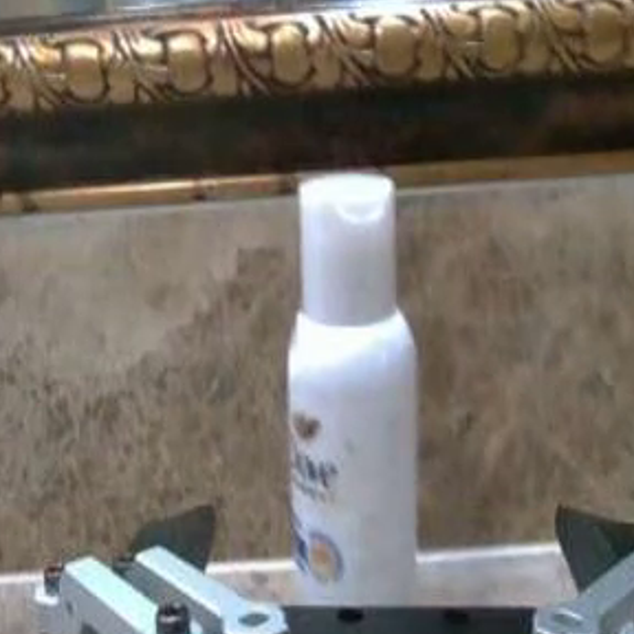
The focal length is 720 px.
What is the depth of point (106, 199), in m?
0.295
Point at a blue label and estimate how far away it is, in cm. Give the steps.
Position in the image: (320, 555)
Endpoints: (295, 544), (344, 569)
Apparent size = sqrt((344 - 295)^2 + (569 - 544)^2) = 55 px
Physical size: about 1.6 cm
Depth = focal length * physical size / apparent size = 720 * 1.6 / 55 = 20.9 cm
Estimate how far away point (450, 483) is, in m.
0.304
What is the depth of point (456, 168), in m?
0.289
